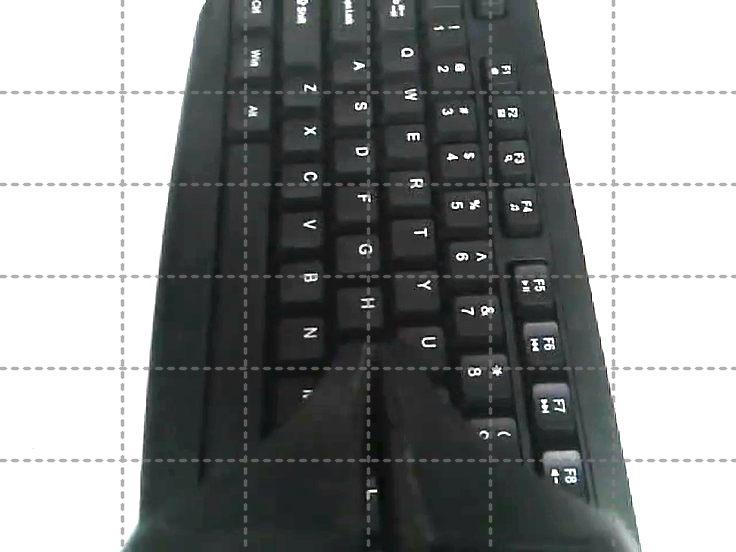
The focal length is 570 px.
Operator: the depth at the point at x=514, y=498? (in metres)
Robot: Around 0.060 m.
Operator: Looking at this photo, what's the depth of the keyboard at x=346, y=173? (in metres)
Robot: Around 0.203 m.
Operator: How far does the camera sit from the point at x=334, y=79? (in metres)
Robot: Around 0.218 m.
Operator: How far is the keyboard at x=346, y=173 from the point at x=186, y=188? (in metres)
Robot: Around 0.059 m.
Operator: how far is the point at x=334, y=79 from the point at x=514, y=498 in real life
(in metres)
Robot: Around 0.185 m.
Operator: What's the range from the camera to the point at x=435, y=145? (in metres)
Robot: Around 0.209 m.
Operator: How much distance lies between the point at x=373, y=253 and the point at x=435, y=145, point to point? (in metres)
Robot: Around 0.049 m.
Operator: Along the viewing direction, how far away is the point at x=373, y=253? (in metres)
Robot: Around 0.192 m.
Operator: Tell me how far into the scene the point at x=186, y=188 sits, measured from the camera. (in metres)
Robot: Around 0.207 m.
